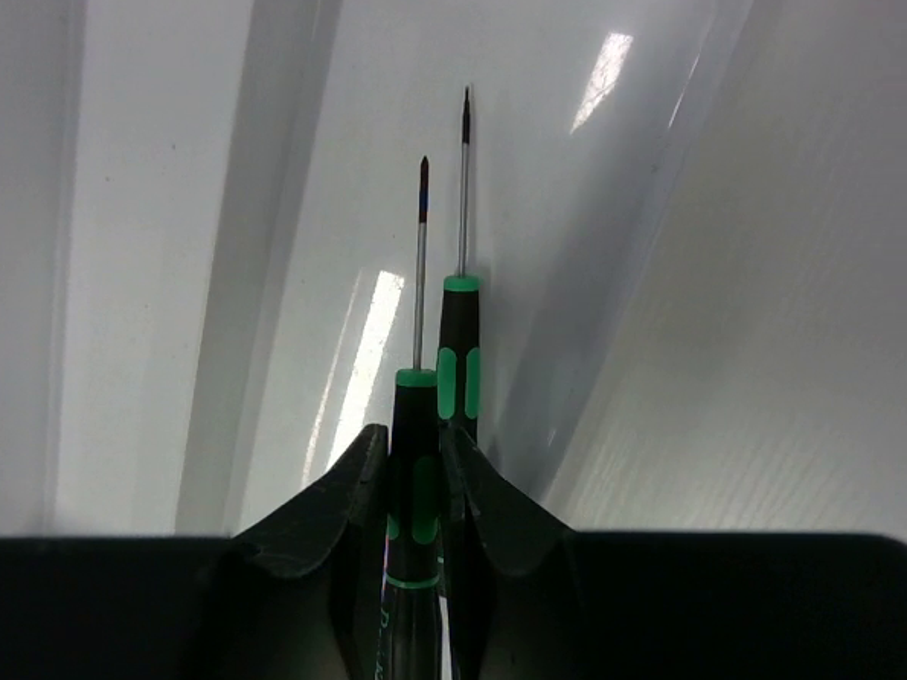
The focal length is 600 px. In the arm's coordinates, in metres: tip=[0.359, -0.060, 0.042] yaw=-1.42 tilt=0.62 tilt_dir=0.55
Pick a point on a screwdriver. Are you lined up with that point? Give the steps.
Screwdriver: pixel (413, 392)
Where the gripper would land if lowered vertically: (414, 439)
Offset right in the picture ≈ 0.002 m
Offset up in the picture ≈ 0.015 m
Picture right, in the arm's axes = (cos(yaw), sin(yaw)) = (cos(-1.42), sin(-1.42)) = (0.150, -0.989)
Picture up, in the arm's axes = (-sin(yaw), cos(yaw)) = (0.989, 0.150)
Move = offset right × picture right + offset up × picture up = 0.002 × (0.150, -0.989) + 0.015 × (0.989, 0.150) = (0.015, 0.000) m
Target = tip + move = (0.359, -0.060) + (0.015, 0.000) = (0.374, -0.060) m
Distance to move = √(0.015² + 0.000²) = 0.015 m
Lined up (within 0.02 m)? 0.015 < 0.02, so yes
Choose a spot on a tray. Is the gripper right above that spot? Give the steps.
Tray: pixel (116, 250)
Where the gripper would land if lowered vertically: (414, 439)
Offset right in the picture ≈ -0.114 m
Offset up in the picture ≈ 0.041 m
Picture right, in the arm's axes = (cos(yaw), sin(yaw)) = (cos(-1.42), sin(-1.42)) = (0.150, -0.989)
Picture up, in the arm's axes = (-sin(yaw), cos(yaw)) = (0.989, 0.150)
Move = offset right × picture right + offset up × picture up = -0.114 × (0.150, -0.989) + 0.041 × (0.989, 0.150) = (0.023, 0.119) m
Target = tip + move = (0.359, -0.060) + (0.023, 0.119) = (0.382, 0.059) m
Distance to move = √(0.023² + 0.119²) = 0.121 m
Lined up (within 0.02 m)? 0.121 ≥ 0.02, so no
